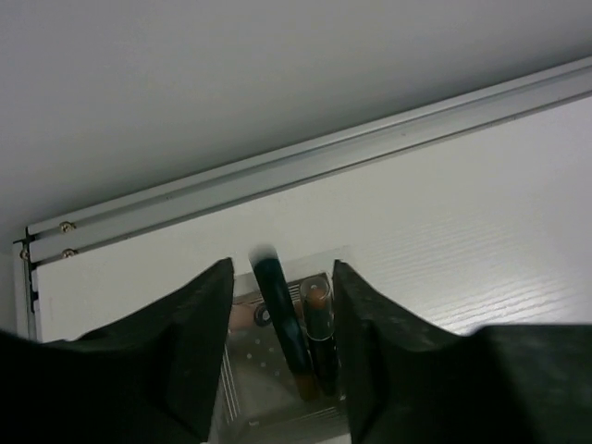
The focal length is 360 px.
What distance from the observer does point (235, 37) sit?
0.259 metres

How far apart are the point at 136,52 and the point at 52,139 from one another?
111 mm

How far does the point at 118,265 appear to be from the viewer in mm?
325

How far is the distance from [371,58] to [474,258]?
0.198 m

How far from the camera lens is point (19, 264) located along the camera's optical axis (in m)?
0.360

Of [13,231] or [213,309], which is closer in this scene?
[213,309]

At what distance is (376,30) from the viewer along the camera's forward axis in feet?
0.956

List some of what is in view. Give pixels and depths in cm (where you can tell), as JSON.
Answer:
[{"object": "blurred black stick", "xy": [279, 315]}, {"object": "metal rail", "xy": [314, 162], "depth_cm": 36.4}]

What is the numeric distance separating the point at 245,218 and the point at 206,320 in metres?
0.233

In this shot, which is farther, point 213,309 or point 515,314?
point 515,314

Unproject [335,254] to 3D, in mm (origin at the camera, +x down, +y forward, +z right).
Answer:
(17, 190, 19)

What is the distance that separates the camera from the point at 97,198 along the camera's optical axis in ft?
1.221

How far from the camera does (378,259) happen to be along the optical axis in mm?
319

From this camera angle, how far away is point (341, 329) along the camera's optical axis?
0.118 meters

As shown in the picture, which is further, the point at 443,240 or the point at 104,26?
the point at 443,240

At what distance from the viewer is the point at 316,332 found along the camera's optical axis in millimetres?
190

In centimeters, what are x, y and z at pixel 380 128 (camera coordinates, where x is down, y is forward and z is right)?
(-9.7, 37.2, 8.3)

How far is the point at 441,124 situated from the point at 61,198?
39.0cm
